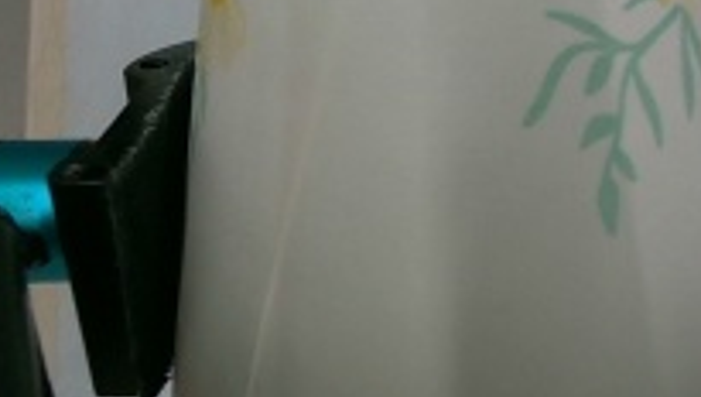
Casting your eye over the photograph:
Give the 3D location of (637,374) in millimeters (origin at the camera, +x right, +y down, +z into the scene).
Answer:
(24, 15, 63)

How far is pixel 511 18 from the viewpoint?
0.07 m

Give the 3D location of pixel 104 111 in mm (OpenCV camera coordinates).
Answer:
(-64, -23, 198)

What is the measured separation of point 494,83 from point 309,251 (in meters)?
0.02

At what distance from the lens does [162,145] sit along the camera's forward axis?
8.4 centimetres

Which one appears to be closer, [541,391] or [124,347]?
[541,391]

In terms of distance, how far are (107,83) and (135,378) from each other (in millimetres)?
131

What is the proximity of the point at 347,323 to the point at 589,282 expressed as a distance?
2.1cm

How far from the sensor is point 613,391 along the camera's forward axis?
63 millimetres

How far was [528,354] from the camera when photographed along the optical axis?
63 millimetres

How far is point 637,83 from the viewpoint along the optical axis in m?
0.07

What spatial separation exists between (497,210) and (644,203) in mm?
14

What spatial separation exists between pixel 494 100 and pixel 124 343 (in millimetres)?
48

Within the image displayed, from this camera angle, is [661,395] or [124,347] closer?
[661,395]

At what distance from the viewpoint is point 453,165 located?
65 millimetres

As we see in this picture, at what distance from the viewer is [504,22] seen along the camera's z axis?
66mm

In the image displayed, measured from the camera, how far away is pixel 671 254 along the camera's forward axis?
66mm

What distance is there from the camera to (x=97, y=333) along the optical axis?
0.08 metres

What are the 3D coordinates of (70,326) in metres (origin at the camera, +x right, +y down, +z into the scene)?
(-0.068, 0.031, 0.189)
